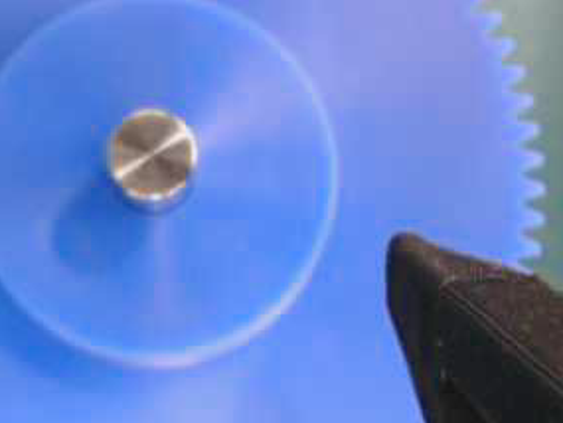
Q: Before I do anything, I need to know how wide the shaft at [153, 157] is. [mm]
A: 10
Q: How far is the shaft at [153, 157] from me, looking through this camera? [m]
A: 0.144
